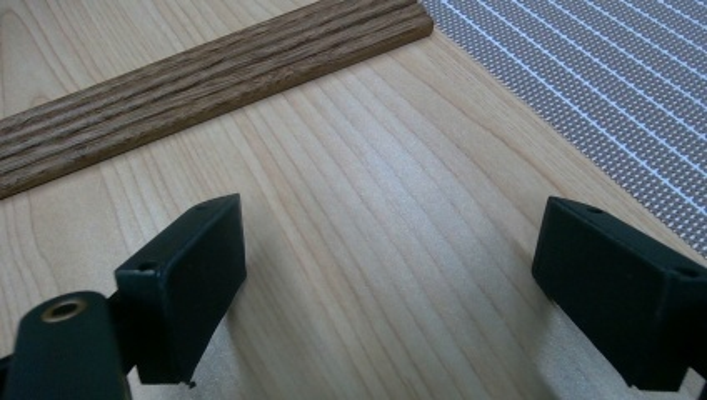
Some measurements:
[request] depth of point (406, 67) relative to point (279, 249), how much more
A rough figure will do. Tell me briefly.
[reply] Point (406, 67) is farther from the camera than point (279, 249) by 0.03 metres.
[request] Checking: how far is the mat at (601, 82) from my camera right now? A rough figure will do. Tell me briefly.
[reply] The range from the camera to the mat at (601, 82) is 0.13 metres.
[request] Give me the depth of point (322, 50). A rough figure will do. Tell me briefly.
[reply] The estimated depth of point (322, 50) from the camera is 0.13 metres.
